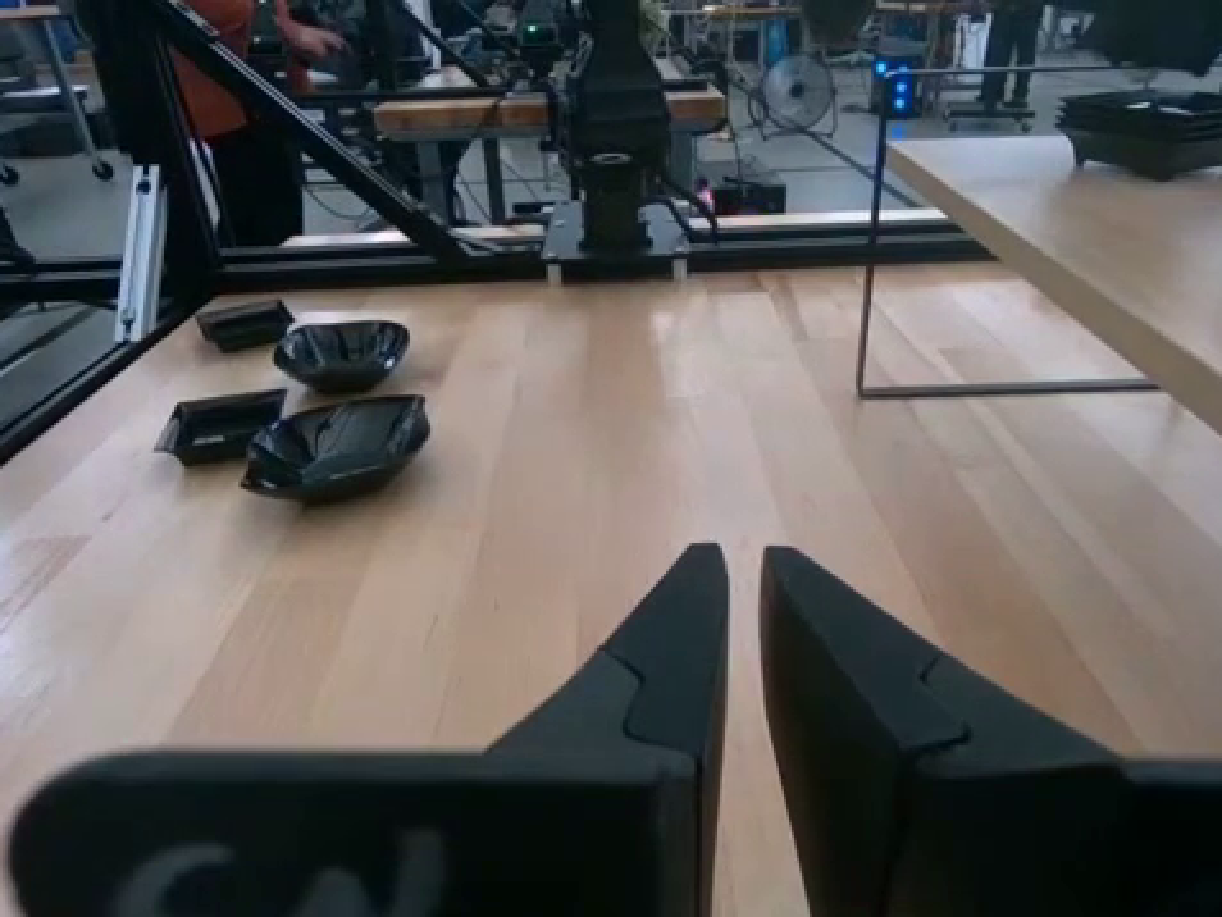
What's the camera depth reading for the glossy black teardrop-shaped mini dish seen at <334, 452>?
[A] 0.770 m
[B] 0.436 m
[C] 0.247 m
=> [B]
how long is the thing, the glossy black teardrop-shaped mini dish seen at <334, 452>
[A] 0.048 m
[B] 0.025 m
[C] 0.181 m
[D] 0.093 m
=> [D]
